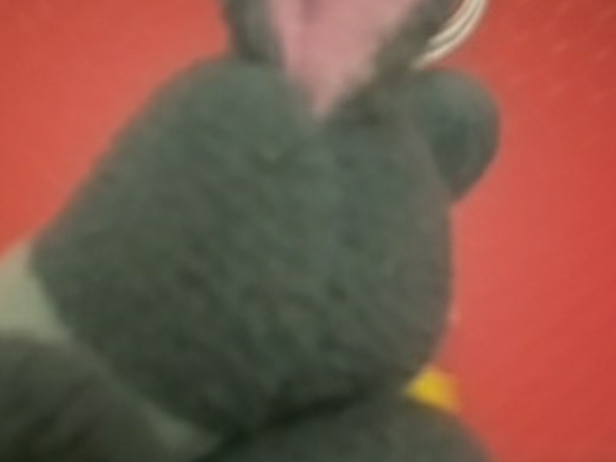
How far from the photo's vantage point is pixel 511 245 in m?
0.207

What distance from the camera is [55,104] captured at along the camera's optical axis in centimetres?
20.0

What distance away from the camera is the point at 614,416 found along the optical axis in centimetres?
20.4

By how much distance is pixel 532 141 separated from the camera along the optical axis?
0.210 m

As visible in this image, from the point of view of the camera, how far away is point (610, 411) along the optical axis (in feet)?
0.668

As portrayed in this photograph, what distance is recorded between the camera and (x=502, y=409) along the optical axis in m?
0.201

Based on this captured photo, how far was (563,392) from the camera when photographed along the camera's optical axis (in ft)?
0.667

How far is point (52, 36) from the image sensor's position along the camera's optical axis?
0.202 meters

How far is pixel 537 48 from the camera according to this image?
21.3cm

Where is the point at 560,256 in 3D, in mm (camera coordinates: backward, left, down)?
(-208, -68, 6)
